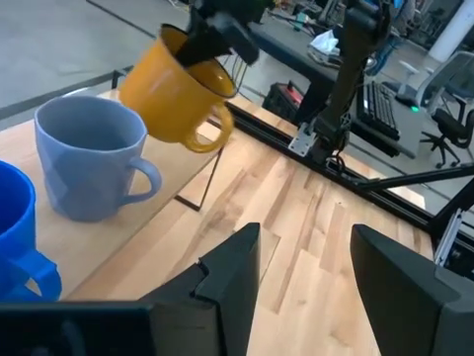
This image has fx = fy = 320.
### Do you need to move left to be aligned with the yellow mug located at (172,91)?
[a] No
[b] Yes
b

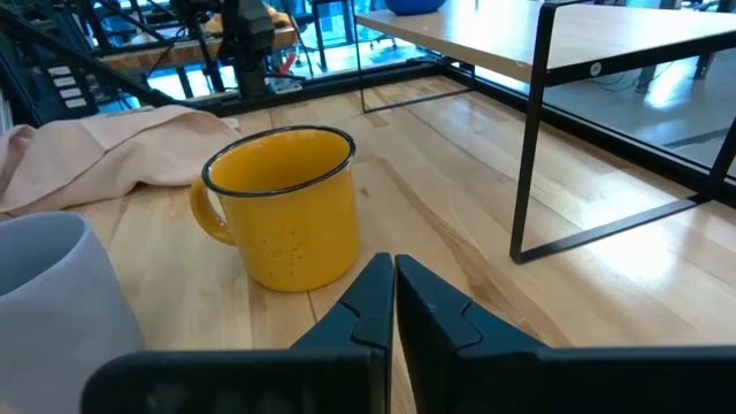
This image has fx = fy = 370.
### Do you need to move left to be aligned with the yellow-orange mug located at (282,207)?
[a] No
[b] Yes
b

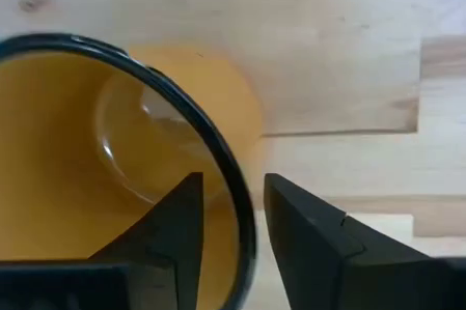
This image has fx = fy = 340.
### Do you need to move left to be aligned with the yellow mug located at (87,151)?
[a] Yes
[b] No
a

